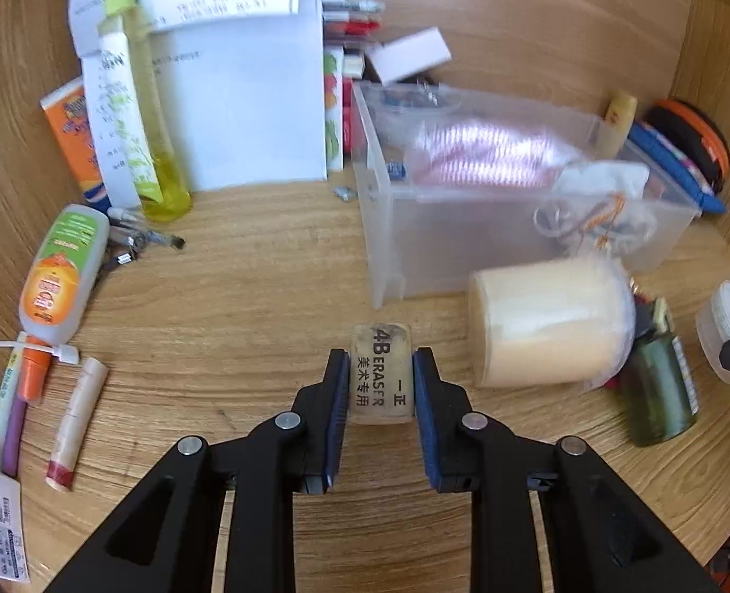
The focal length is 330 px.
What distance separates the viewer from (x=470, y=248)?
0.154 m

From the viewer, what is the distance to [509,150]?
11.6cm

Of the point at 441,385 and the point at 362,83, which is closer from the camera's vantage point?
the point at 441,385

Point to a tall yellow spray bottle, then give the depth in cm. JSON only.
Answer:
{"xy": [140, 113], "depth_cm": 15.8}

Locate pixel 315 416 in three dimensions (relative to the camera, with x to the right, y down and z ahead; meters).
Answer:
(-0.014, 0.033, 0.085)

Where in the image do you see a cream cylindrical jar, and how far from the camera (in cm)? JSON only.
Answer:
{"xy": [548, 324], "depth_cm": 11.2}

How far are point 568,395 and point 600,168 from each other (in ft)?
0.546

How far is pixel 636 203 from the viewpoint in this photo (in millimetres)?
135

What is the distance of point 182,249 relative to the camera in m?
0.209

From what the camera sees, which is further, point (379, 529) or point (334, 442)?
point (379, 529)

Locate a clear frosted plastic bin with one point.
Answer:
(398, 246)

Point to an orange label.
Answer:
(60, 273)

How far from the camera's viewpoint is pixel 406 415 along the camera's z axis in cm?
10.8

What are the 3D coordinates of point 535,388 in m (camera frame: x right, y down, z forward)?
(0.088, 0.049, 0.150)

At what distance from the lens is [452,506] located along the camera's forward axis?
116mm

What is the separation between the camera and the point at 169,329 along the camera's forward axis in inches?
6.64

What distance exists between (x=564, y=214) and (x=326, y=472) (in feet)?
0.504

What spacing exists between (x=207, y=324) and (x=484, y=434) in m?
0.156

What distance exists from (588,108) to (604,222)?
0.341m

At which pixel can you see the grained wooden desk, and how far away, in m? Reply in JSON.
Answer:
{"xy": [233, 316], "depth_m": 0.177}

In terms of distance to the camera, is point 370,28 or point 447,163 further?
point 370,28

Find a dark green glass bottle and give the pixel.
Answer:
(660, 390)

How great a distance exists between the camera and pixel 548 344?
0.369ft
